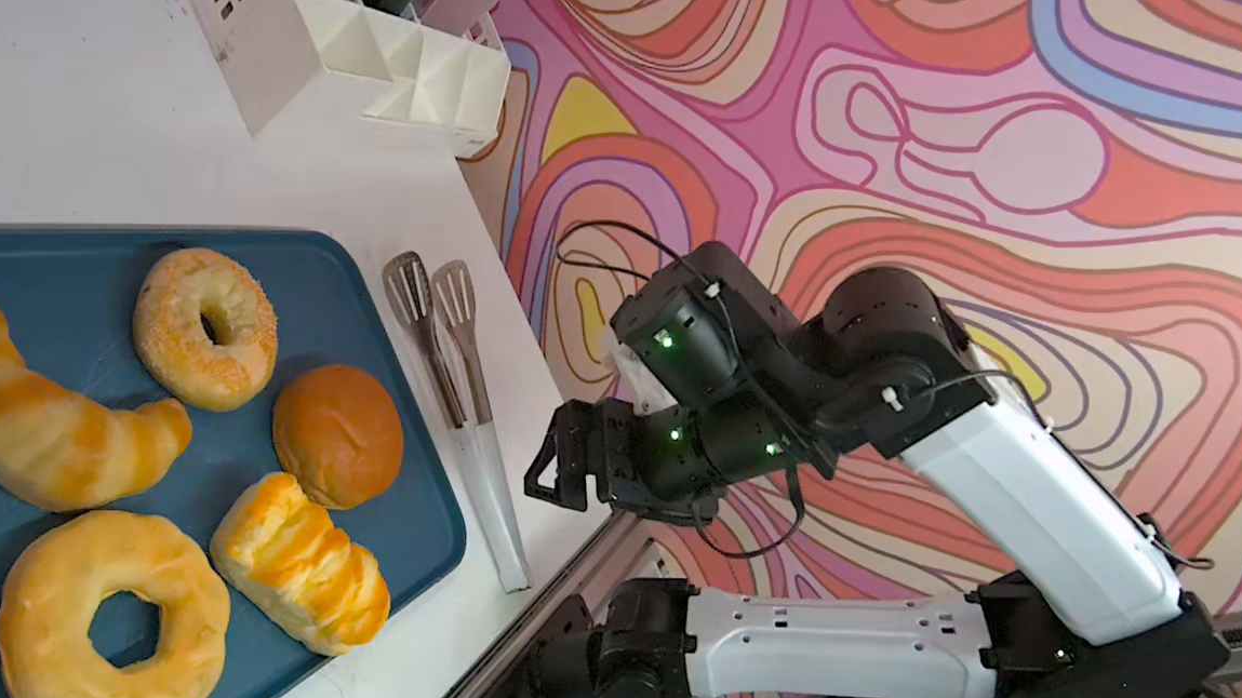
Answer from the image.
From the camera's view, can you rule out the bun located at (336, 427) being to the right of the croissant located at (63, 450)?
No.

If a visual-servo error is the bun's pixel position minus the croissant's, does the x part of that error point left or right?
Right.

